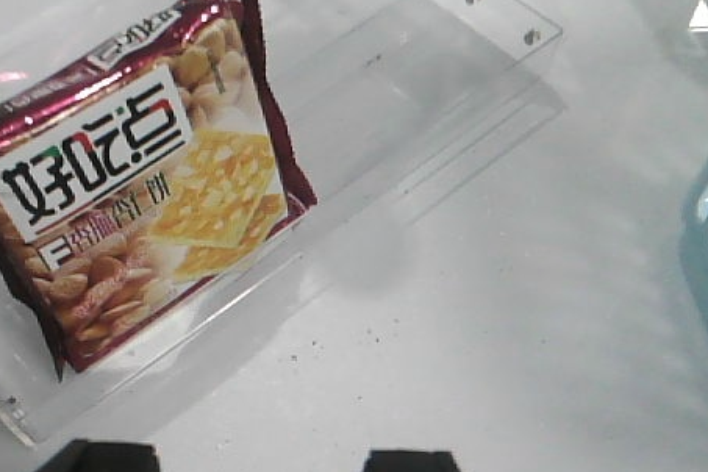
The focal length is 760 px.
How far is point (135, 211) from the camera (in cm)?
31.1
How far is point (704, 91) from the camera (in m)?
0.431
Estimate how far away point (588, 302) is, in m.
0.373
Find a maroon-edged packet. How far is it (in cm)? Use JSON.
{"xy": [135, 177], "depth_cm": 30.2}
